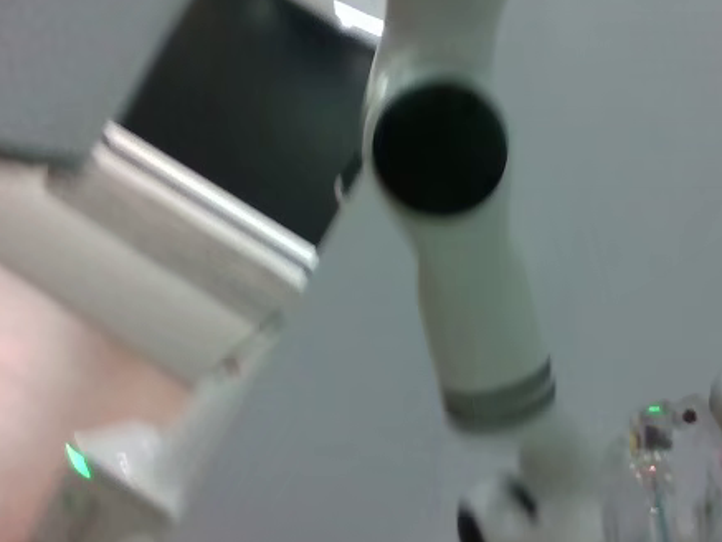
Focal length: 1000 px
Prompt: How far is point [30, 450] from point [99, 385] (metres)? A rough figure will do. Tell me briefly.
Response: Just about 0.8 m.

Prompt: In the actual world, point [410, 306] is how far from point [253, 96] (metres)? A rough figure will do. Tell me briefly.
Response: 4.7 m or so.

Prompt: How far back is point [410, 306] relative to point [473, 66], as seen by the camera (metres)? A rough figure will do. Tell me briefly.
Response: 0.3 m farther.

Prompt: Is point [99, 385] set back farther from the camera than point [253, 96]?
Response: no

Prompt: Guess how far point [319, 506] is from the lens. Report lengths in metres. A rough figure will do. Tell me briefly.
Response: It's 0.8 m away.

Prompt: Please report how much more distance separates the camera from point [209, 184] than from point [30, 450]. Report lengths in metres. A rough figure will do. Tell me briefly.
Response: That's about 2.7 m.

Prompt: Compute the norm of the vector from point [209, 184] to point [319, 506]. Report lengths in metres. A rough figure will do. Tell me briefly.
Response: Somewhere around 4.7 m.

